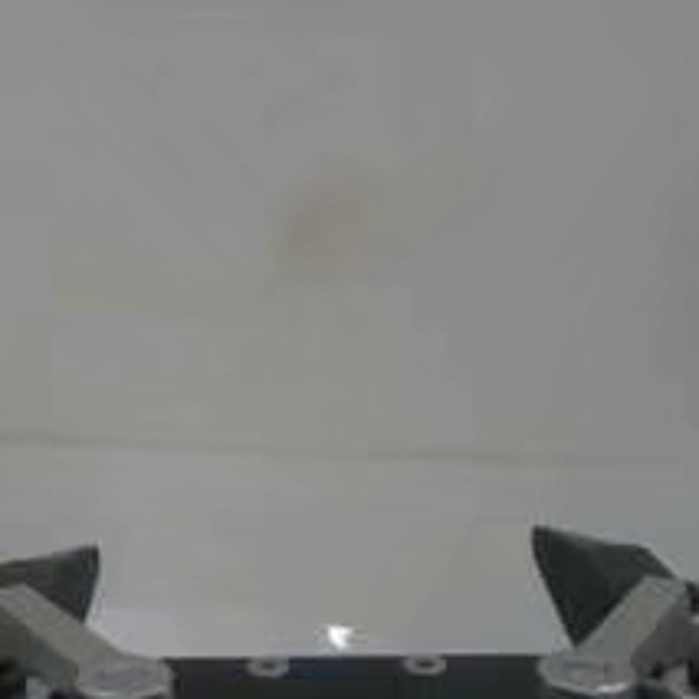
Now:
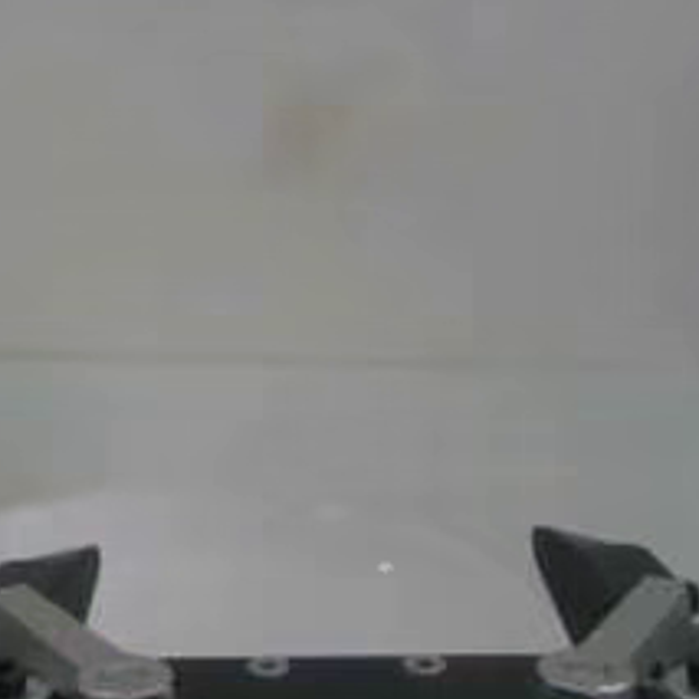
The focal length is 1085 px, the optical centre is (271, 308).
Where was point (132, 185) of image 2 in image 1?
[149, 280]
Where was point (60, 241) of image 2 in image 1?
[78, 332]
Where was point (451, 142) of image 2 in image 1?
[462, 244]
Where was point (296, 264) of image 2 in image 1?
[309, 358]
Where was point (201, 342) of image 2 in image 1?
[215, 433]
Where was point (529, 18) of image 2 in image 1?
[540, 126]
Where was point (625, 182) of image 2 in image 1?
[634, 285]
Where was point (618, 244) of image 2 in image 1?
[627, 345]
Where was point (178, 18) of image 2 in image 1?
[197, 121]
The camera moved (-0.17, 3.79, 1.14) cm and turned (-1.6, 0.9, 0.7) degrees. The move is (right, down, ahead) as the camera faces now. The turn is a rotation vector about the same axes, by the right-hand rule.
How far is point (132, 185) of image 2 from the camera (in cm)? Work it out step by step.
Same point in image 1: (149, 280)
Lens distortion: small
Corrected for the turn = (149, 280) rotated by (1.6, -0.9, -0.7) degrees = (131, 251)
Shift in y = 251 - 185 = 66 px
Pixels from centre = 251 - 308 = -57 px
Depth = (focal length * move down - pixels from centre * move ahead) / shift = (1085 * 3.79 - (-57) * 1.14) / 66 = (4112.15 - (-64.98)) / 66 = 4177.13 / 66 = 63.3 cm
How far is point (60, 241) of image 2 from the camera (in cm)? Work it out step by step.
Same point in image 1: (78, 332)
Lens distortion: small
Corrected for the turn = (78, 332) rotated by (1.6, -0.9, -0.7) degrees = (61, 304)
Shift in y = 304 - 241 = 63 px
Pixels from centre = 304 - 308 = -4 px
Depth = (focal length * move down - pixels from centre * move ahead) / shift = (1085 * 3.79 - (-4) * 1.14) / 63 = (4112.15 - (-4.56)) / 63 = 4116.71 / 63 = 65.3 cm
